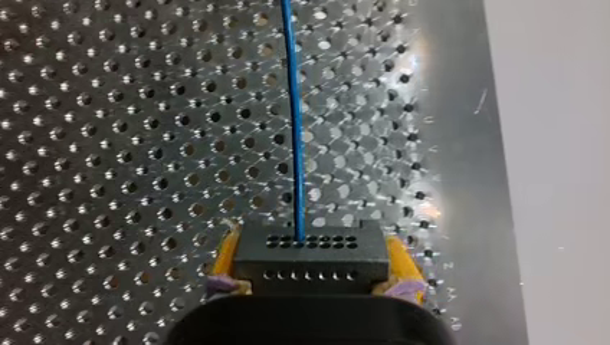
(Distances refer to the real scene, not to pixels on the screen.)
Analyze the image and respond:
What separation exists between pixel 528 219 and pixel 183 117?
0.248 meters

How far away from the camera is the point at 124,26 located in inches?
11.14

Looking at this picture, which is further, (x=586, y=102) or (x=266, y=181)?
(x=586, y=102)

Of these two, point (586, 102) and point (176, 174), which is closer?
point (176, 174)

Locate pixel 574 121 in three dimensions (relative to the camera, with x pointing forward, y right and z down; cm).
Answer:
(30.9, 19.0, -4.5)

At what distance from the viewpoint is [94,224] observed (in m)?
0.282

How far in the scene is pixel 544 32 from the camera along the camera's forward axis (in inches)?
12.09

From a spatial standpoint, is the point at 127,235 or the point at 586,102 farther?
the point at 586,102

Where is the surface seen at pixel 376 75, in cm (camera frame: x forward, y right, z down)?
(29.2, 4.7, -7.4)

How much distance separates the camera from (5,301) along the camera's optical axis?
0.916ft

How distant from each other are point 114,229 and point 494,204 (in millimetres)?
254

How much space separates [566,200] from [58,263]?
347 millimetres

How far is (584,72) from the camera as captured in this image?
1.017 feet

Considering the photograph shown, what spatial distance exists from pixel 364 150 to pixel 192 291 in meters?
0.148

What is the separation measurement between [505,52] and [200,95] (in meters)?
0.212

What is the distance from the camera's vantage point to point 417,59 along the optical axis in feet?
0.964

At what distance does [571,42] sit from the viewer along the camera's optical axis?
1.015 ft

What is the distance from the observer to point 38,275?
28.0 centimetres

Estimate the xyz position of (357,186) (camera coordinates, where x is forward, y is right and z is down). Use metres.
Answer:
(0.292, 0.034, 0.001)

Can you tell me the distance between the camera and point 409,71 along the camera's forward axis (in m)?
0.294
